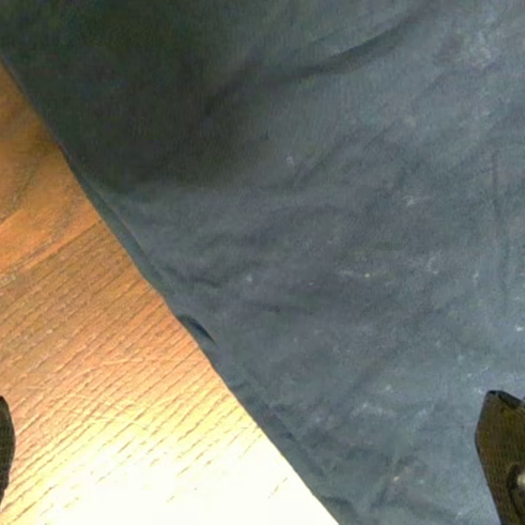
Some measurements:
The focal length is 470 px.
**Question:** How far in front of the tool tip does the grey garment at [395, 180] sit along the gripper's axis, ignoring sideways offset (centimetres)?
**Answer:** ~13.5 centimetres

